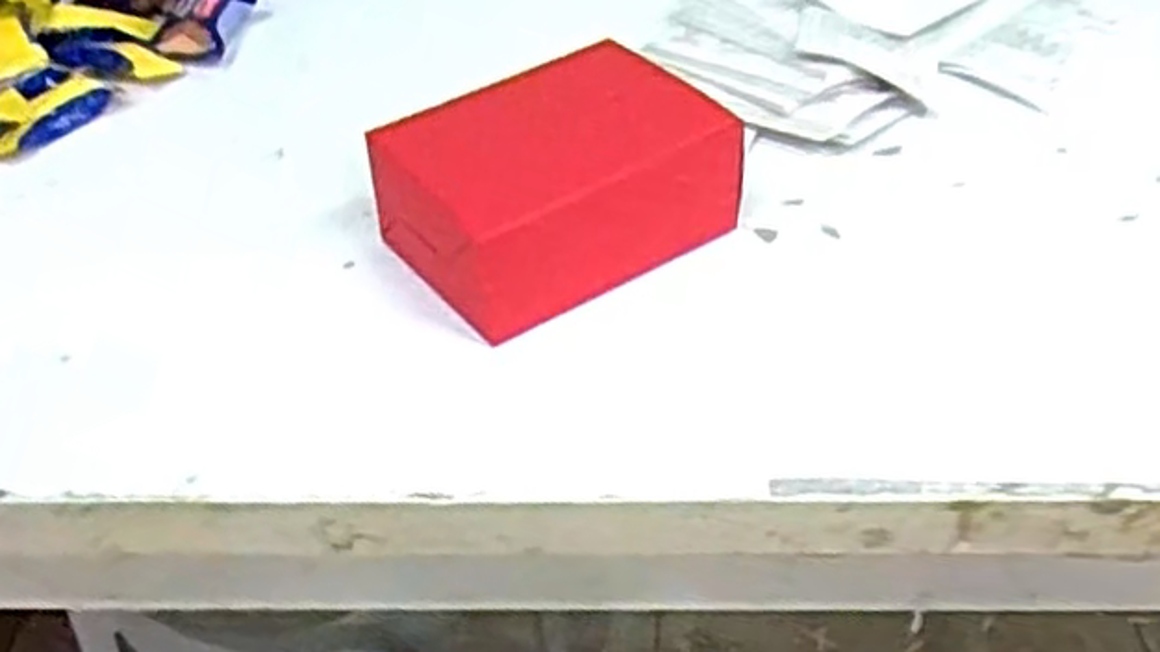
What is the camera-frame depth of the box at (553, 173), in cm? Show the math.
Edges: (394, 253), (740, 119)
Real span across the line of sight ≈ 12.8 cm
Span in the image = √((740 - 394)² + (253 - 119)²) = 371 px
Focal length ≈ 1230 px
Depth = focal length × real span / span in the image = 1230 × 12.8 / 371 = 42.4 cm
